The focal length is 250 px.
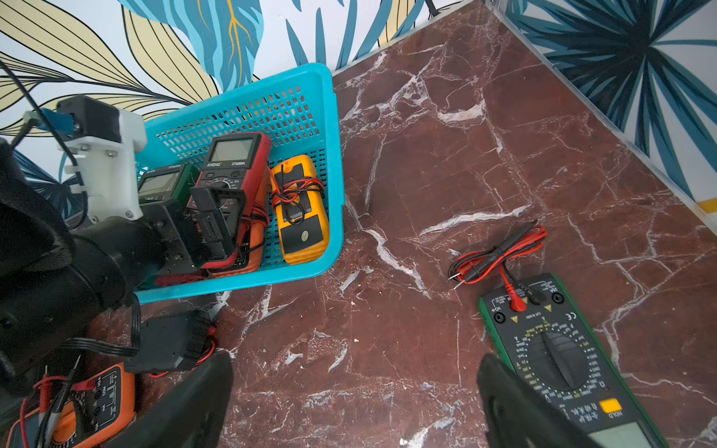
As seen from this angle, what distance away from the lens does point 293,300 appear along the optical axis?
0.344 meters

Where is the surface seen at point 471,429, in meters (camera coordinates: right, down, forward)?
(0.110, 0.187, 0.256)

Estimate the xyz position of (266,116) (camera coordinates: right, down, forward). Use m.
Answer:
(-0.140, -0.152, 0.379)

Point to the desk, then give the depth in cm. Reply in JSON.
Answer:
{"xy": [464, 155], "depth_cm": 35.3}

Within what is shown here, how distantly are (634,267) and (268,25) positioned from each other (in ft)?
1.834

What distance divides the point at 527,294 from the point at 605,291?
0.083 meters

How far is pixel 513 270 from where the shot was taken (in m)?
0.293

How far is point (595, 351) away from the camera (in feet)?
0.763

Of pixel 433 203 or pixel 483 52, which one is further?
pixel 483 52

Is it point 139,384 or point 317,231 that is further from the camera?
point 139,384

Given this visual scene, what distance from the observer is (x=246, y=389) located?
1.052 feet

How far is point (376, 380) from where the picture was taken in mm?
289

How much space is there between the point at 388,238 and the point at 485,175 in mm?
147

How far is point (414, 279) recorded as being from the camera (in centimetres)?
31.5

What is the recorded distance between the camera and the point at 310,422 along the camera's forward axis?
0.956 ft

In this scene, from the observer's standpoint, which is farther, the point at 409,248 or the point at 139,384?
the point at 139,384

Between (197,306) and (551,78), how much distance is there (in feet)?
1.947

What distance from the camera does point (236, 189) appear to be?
0.279m
